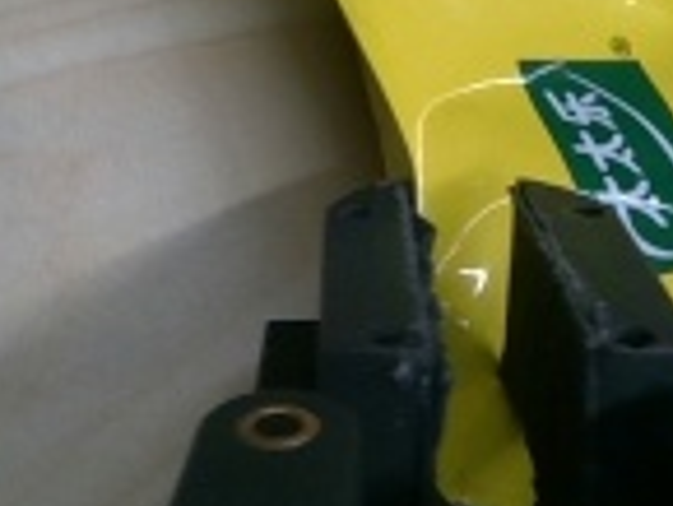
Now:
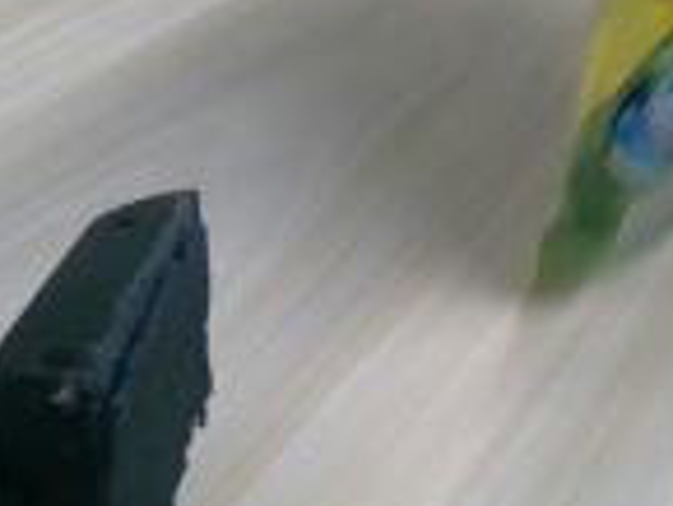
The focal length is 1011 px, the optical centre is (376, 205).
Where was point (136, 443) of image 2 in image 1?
on the gripper
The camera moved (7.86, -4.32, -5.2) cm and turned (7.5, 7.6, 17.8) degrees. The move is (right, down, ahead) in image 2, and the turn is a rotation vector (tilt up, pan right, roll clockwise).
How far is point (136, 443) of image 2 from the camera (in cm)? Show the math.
In image 1: it moves with the camera, so can't triangulate
Depth by eye ≈ 7.8 cm
